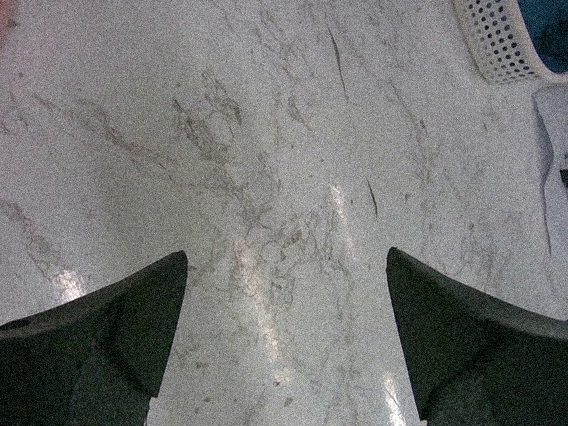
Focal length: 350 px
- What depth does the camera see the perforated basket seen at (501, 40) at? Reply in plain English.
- The camera is 456 millimetres from the perforated basket seen at (501, 40).
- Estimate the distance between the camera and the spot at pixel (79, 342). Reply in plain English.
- Looks like 72 millimetres.
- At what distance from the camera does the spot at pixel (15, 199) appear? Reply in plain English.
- The spot at pixel (15, 199) sits about 261 millimetres away.
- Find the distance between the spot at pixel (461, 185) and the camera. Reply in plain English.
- It's about 482 millimetres away.
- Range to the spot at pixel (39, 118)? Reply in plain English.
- 269 millimetres, roughly.
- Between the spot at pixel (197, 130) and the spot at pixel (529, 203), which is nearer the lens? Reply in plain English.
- The spot at pixel (197, 130), by the look of it.
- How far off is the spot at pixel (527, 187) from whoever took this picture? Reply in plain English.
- About 552 millimetres from the camera.
